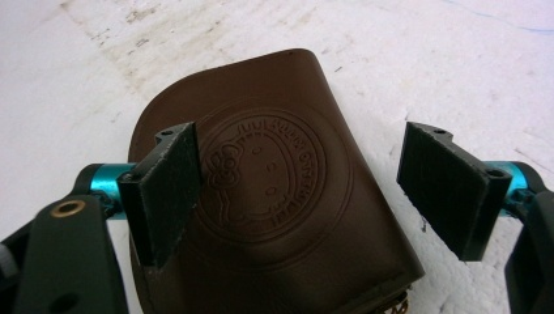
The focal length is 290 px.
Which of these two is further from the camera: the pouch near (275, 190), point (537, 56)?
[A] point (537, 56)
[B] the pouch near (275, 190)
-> [A]
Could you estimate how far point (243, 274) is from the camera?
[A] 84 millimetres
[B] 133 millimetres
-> [A]
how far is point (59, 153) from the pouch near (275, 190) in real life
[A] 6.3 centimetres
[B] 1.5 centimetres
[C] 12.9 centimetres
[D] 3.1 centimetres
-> [C]
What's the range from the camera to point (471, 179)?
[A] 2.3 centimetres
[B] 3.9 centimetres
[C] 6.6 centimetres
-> [C]
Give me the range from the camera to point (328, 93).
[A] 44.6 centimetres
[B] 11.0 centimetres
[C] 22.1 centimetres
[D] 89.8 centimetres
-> [B]
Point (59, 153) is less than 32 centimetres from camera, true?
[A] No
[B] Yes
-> [B]
